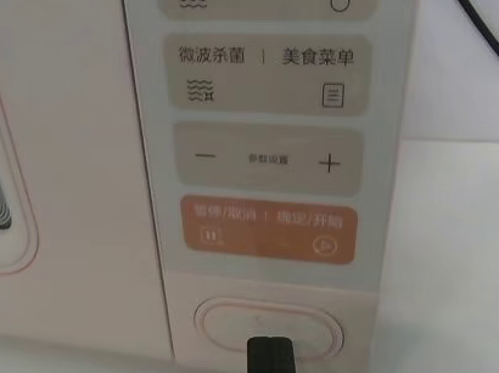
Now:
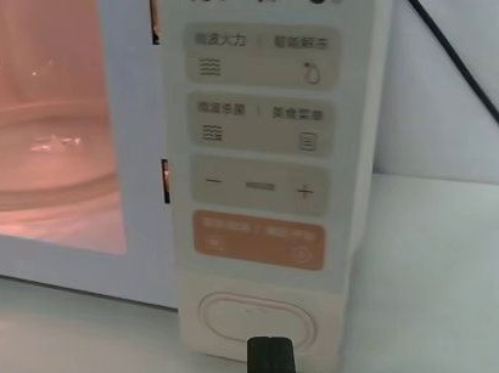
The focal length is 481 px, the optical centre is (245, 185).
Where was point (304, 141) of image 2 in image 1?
[328, 95]
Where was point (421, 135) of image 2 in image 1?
[426, 92]
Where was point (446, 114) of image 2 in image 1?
[453, 68]
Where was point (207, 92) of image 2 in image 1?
[191, 34]
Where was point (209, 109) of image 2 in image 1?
[195, 58]
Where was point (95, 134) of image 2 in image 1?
hidden
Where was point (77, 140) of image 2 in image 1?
hidden
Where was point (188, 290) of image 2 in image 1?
[179, 296]
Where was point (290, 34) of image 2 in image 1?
out of view
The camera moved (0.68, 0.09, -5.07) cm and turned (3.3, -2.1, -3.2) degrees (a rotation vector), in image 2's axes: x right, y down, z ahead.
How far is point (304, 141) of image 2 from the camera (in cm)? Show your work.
In image 1: (328, 95)
Lens distortion: small
Without the rotation = (328, 95) rotated by (-3.3, 2.1, 3.2) degrees = (350, 128)
Parallax in x = 350 - 304 = 46 px
Pixels from centre = 350 - 245 = 105 px
Depth = (focal length * move right - pixels from centre * move ahead) / parallax = (481 * 0.68 - 105 * (-5.07)) / 46 = (327.08 - (-532.35)) / 46 = 859.43 / 46 = 18.7 cm
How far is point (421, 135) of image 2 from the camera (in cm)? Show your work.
In image 1: (426, 92)
Lens distortion: small
Without the rotation = (426, 92) rotated by (-3.3, 2.1, 3.2) degrees = (449, 130)
Parallax in x = 449 - 421 = 28 px
Pixels from centre = 449 - 245 = 204 px
Depth = (focal length * move right - pixels from centre * move ahead) / parallax = (481 * 0.68 - 204 * (-5.07)) / 28 = (327.08 - (-1034.28)) / 28 = 1361.36 / 28 = 48.6 cm
